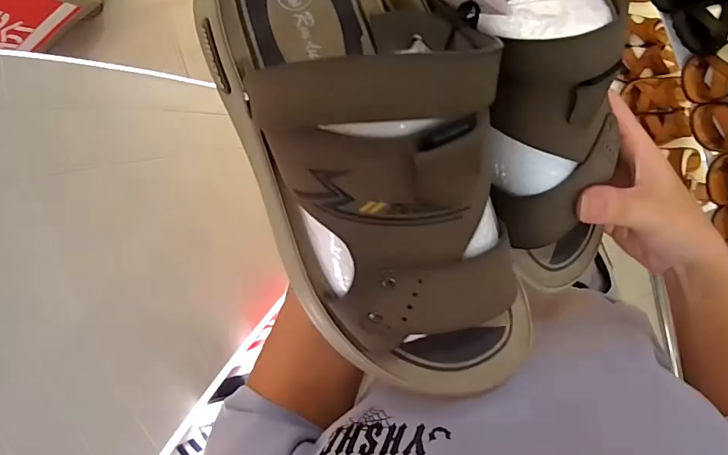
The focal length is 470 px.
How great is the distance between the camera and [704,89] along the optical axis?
730 millimetres

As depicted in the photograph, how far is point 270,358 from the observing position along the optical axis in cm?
32.0

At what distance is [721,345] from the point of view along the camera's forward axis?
25.9 cm

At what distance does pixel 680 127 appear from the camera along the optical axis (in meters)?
1.186

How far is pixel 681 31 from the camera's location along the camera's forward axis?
0.704m

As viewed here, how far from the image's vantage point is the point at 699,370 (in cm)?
27.9

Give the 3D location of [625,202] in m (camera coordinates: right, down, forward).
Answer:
(0.143, -0.016, 0.232)

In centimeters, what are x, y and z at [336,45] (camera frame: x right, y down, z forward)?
(-1.5, -8.2, 20.2)

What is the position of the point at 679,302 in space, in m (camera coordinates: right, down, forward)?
(0.224, 0.052, 0.280)

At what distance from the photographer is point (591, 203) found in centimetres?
22.5

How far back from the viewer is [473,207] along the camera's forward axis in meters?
0.179

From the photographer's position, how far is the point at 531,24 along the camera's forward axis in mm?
172
